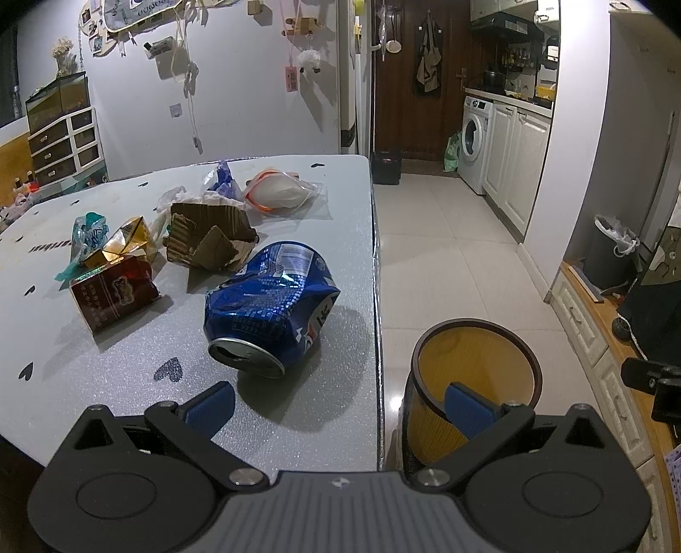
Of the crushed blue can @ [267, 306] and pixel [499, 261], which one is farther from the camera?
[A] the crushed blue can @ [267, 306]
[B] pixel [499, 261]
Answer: B
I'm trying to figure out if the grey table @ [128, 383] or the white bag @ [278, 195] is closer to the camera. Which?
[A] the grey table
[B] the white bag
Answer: A
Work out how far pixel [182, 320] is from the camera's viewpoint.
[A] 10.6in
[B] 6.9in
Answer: A
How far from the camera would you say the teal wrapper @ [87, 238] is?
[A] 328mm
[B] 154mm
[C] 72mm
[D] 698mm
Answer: A
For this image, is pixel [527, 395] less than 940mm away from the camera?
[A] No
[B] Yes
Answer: B
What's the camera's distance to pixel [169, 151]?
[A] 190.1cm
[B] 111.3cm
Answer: B
